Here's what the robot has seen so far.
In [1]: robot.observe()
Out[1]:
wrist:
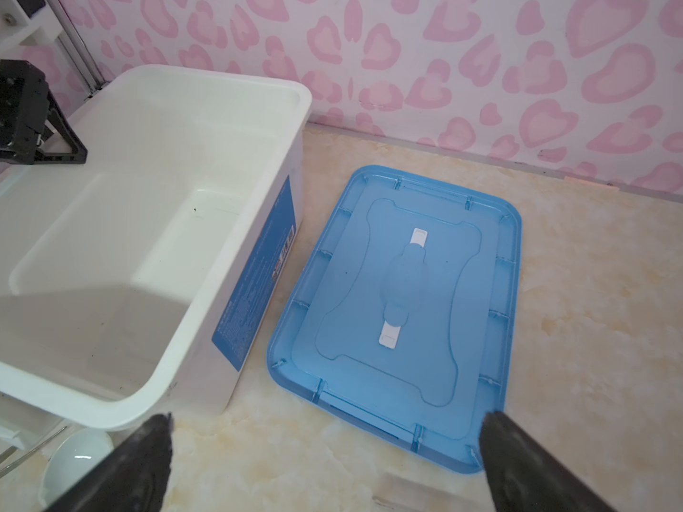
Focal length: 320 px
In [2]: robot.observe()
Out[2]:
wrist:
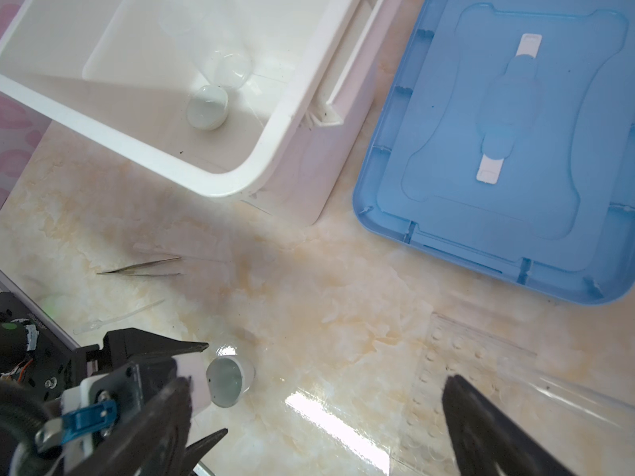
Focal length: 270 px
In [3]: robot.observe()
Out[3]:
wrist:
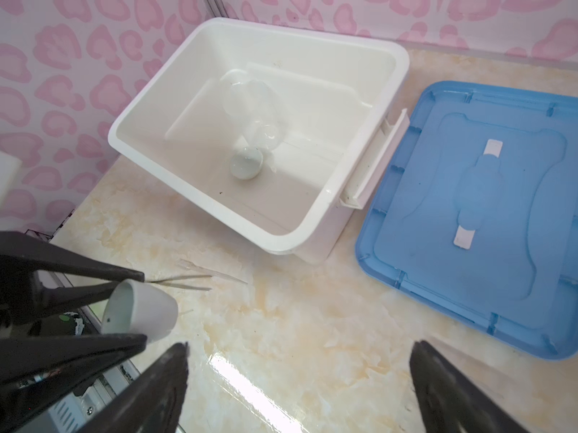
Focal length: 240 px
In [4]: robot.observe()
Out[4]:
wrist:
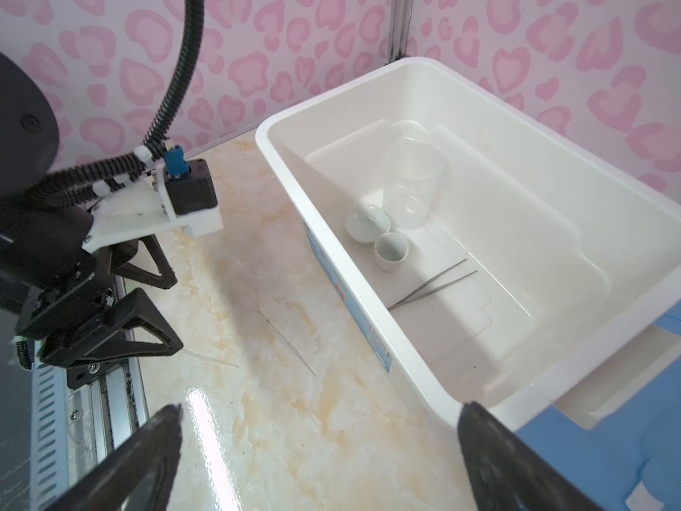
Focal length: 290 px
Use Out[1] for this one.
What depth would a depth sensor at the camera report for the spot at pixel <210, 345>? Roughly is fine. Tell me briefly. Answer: 24 cm from the camera.
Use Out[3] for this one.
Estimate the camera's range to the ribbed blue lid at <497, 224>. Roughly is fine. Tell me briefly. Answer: I'd say 30 cm.
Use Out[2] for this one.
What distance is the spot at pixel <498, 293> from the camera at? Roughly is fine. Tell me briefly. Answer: It's about 25 cm away.
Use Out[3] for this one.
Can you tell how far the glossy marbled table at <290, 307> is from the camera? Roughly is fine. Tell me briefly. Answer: Approximately 35 cm.
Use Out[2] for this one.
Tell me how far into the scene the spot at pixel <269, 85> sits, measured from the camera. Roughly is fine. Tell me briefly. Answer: I'd say 37 cm.
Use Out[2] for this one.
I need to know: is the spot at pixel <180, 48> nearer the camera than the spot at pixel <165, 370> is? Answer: no
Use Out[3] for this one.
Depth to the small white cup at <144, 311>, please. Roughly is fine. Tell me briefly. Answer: 17 cm or so.
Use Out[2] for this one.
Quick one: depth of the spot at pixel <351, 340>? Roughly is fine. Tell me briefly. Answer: Approximately 28 cm.
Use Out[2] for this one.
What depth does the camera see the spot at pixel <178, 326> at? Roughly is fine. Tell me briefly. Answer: 33 cm, roughly.
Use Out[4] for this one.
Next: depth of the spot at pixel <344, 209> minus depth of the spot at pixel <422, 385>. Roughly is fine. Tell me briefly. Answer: Around 29 cm deeper.
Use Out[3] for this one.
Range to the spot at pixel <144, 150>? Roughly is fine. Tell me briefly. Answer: The spot at pixel <144, 150> sits about 37 cm away.
